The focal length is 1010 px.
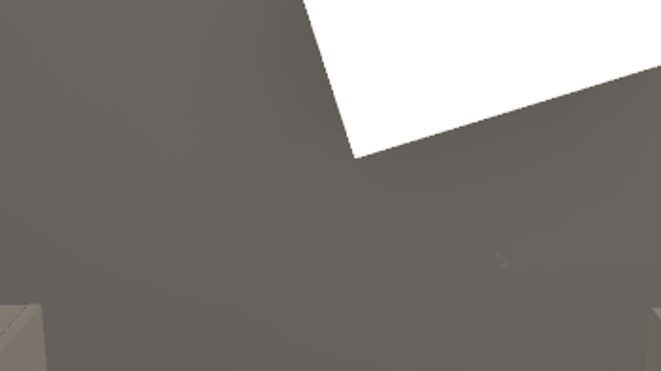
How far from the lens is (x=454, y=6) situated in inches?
7.73

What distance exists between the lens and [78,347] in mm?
245

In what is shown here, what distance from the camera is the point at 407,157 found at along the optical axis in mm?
229

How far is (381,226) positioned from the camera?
23.4cm

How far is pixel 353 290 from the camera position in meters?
0.24

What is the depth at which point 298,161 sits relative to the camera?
0.23 meters

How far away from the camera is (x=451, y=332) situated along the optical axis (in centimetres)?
24.1
